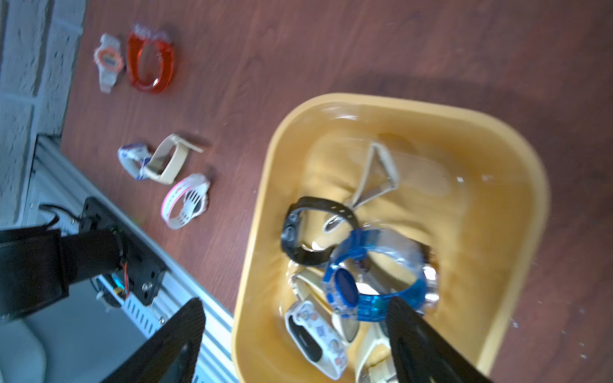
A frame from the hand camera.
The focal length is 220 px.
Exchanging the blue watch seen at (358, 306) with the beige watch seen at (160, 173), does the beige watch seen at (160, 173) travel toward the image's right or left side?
Right.
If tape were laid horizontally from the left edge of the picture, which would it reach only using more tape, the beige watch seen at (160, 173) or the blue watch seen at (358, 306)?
The blue watch.
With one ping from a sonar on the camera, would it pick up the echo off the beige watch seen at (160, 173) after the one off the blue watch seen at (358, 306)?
Yes.
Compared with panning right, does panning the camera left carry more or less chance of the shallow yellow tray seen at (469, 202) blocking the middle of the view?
Less.
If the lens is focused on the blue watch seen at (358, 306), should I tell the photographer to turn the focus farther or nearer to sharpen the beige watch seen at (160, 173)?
Farther.
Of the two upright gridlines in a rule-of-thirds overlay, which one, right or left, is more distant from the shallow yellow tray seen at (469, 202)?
Left.
